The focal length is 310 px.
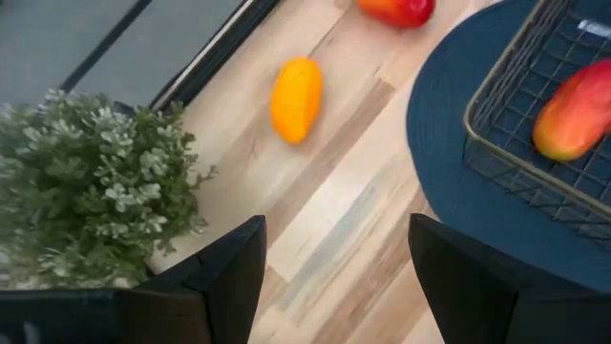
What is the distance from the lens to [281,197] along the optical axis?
387 millimetres

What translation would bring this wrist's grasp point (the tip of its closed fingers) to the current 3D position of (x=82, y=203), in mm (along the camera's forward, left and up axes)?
(116, 177, -1)

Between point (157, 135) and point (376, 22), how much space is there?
1.065 feet

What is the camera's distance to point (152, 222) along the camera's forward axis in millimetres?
241

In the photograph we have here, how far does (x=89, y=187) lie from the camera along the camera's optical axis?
0.231 m

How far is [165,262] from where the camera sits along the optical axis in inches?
15.55

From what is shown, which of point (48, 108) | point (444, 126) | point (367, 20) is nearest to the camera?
point (48, 108)

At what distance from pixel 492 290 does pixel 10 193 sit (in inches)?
10.87

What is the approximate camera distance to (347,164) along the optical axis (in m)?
0.382

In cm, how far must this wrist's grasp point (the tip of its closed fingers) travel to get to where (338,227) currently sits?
26.1

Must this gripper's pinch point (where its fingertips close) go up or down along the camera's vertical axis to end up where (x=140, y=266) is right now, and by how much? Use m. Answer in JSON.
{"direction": "down", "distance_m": 0.061}

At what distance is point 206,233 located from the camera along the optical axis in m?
0.394

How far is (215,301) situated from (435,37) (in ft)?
1.437

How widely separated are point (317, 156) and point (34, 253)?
0.280 m

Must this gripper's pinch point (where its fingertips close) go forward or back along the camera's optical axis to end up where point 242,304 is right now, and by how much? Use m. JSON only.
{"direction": "back", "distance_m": 0.029}

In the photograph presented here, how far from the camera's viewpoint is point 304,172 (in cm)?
38.9

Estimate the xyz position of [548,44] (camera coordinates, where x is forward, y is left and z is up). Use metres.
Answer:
(0.371, -0.291, 0.159)

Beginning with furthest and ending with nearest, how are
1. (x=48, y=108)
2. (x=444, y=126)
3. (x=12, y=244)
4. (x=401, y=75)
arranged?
(x=401, y=75) > (x=444, y=126) > (x=48, y=108) > (x=12, y=244)

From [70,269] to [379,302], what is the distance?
28.5cm

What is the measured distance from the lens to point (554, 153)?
12.04 inches

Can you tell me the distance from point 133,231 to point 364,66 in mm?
330

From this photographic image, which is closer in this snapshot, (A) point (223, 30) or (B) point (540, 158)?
(B) point (540, 158)

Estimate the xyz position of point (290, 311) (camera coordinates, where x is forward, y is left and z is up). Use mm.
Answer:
(353, 21, -155)

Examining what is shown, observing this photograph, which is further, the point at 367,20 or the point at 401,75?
the point at 367,20

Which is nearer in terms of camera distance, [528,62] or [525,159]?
[525,159]

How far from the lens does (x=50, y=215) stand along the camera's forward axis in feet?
0.710

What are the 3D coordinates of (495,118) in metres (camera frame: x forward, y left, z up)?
(0.359, -0.219, 0.066)
